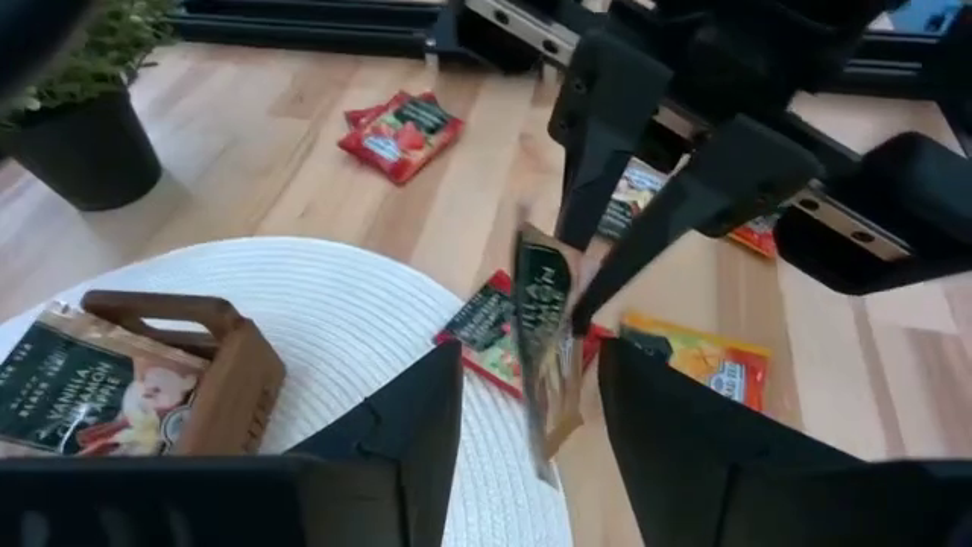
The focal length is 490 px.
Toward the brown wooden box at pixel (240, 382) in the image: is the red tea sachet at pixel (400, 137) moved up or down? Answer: Down.
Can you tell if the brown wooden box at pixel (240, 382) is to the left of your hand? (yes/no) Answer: Yes.
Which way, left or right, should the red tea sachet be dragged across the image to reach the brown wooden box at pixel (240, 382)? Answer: Left.
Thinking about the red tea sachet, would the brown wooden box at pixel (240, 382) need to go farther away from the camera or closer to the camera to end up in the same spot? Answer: Farther.
